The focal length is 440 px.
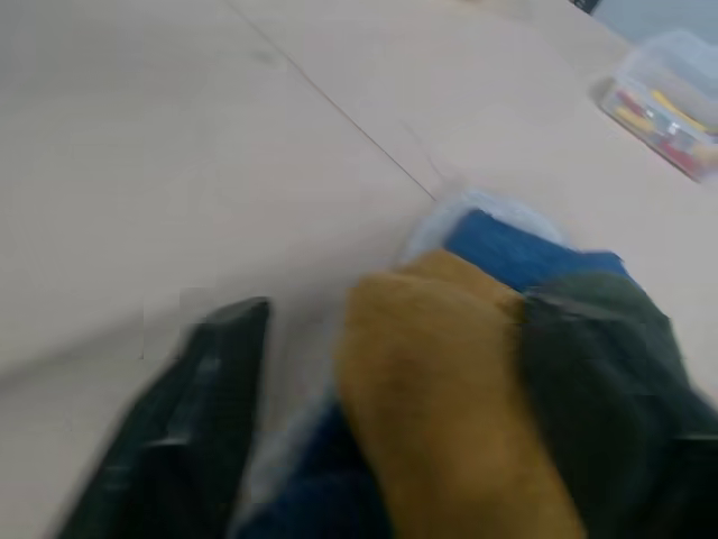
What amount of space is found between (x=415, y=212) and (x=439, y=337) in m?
0.112

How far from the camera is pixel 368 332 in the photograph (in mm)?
95

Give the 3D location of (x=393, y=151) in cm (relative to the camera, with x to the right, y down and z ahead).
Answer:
(2.0, -5.9, 22.0)

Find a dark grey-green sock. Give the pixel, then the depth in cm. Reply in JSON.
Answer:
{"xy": [606, 347], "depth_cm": 7.0}

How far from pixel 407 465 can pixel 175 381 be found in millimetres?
45

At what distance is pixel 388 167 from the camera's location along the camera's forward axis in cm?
21.1

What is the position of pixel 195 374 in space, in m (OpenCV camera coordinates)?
(-0.025, 0.016, 0.069)

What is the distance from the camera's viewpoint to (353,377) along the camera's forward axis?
9.3cm

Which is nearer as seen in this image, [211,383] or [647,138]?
[211,383]

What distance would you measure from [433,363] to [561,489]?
0.030 metres

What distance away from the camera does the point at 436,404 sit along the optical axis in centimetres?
8.5

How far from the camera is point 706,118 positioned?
329 millimetres

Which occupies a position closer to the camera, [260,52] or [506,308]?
[506,308]

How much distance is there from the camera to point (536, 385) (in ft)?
0.269

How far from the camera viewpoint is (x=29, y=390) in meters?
0.107

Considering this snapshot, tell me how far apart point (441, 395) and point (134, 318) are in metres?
0.089

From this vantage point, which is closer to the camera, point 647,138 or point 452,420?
point 452,420

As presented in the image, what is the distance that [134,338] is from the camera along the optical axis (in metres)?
0.121
